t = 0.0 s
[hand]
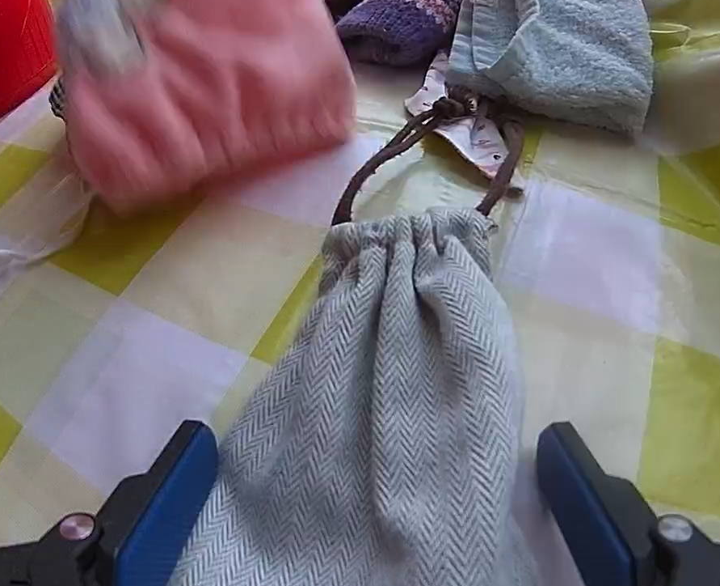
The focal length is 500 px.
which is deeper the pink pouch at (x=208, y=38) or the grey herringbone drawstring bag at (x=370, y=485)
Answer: The pink pouch
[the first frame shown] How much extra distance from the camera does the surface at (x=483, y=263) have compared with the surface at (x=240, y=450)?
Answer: 2.2 cm
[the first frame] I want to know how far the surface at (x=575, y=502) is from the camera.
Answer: 8.7 cm
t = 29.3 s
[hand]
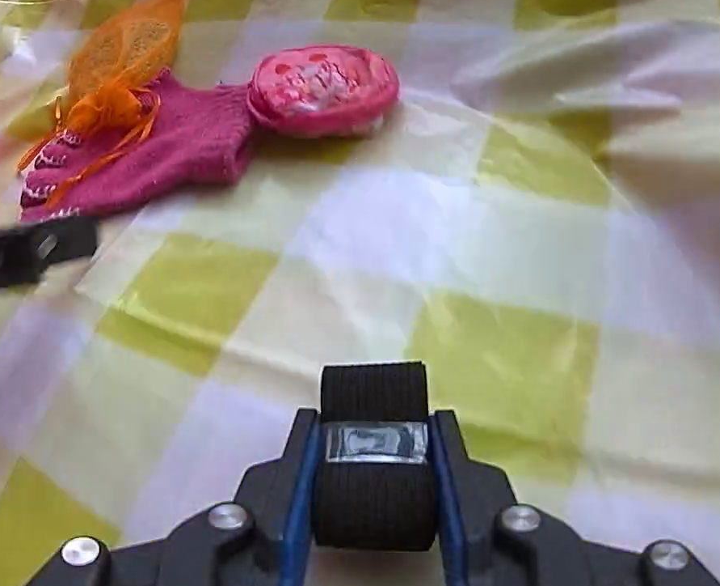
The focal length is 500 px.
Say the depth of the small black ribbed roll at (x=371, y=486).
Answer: 9.8 cm
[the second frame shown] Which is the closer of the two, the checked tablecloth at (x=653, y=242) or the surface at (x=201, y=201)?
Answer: The checked tablecloth at (x=653, y=242)
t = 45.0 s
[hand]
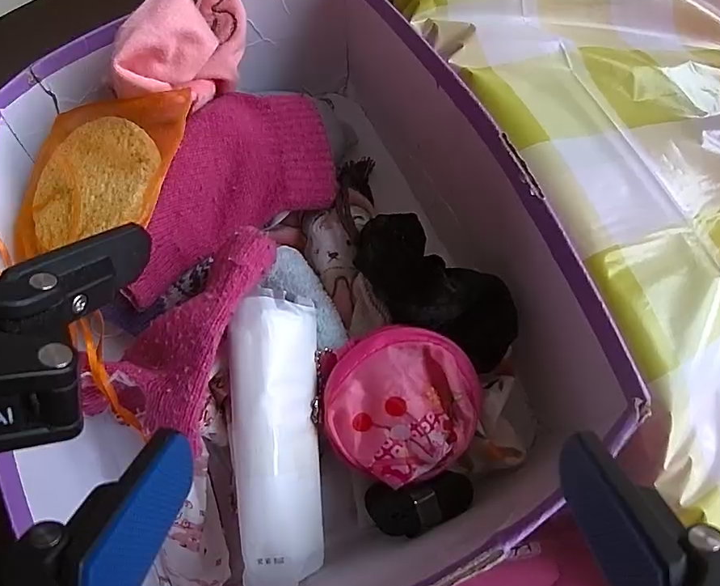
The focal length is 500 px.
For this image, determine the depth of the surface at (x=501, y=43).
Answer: 22.9 cm
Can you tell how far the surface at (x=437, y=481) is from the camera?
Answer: 21.4 cm
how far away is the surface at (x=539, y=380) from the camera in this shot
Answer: 23.2 cm
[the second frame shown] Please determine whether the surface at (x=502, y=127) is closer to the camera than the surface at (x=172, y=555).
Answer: No
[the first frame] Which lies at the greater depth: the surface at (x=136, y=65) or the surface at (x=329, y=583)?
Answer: The surface at (x=136, y=65)
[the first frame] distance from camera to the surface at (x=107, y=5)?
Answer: 13.4 cm
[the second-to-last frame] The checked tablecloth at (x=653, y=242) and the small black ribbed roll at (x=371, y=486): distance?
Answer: 13.3 cm
